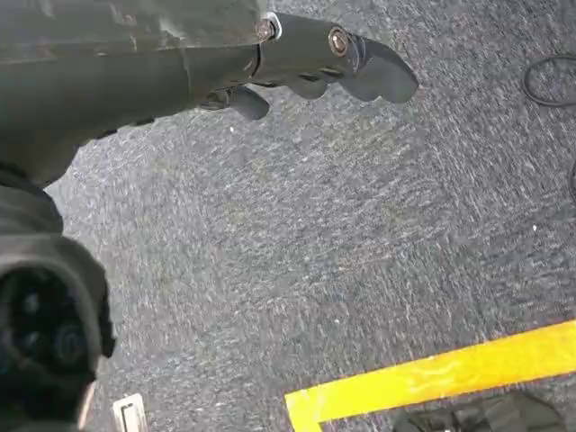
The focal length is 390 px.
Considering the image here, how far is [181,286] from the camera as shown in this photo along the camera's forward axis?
81.7 cm

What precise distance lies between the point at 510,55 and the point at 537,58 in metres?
0.034

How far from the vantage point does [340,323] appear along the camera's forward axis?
1.961ft

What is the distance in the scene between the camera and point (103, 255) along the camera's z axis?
38.89 inches

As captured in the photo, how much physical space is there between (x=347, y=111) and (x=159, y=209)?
0.482 meters

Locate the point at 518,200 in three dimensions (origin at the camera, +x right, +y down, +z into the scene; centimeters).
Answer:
(29.9, -2.0, 47.2)

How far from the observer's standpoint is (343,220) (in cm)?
61.7

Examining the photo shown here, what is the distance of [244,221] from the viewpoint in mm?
739

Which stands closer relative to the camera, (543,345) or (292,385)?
(543,345)

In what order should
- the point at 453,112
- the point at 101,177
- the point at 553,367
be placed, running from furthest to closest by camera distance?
1. the point at 101,177
2. the point at 453,112
3. the point at 553,367

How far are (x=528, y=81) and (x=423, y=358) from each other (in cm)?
40.0

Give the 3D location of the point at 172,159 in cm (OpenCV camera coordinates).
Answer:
(-25.1, -12.3, 87.3)

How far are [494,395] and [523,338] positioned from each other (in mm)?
81

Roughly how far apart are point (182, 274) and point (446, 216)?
54.4 centimetres

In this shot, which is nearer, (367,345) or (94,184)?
(367,345)

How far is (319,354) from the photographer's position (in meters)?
0.611

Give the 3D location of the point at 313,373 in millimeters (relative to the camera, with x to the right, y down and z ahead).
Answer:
(42, 251, 612)

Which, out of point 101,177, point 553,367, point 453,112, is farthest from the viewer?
point 101,177

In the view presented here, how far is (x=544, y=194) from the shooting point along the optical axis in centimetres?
45.6

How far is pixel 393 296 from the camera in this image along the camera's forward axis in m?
0.555

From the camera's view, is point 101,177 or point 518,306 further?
point 101,177

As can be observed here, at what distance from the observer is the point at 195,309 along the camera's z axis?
785 millimetres

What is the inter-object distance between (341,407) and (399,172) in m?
0.366
